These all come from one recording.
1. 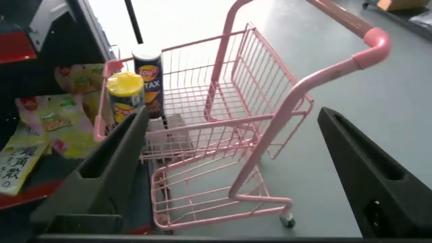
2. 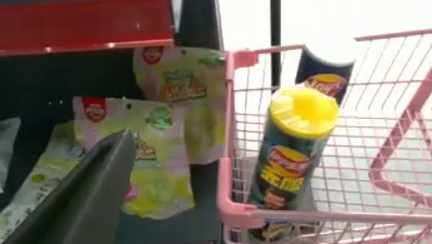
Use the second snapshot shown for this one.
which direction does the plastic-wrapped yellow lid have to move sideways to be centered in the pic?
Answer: Left.
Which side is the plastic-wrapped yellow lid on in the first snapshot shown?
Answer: Left.
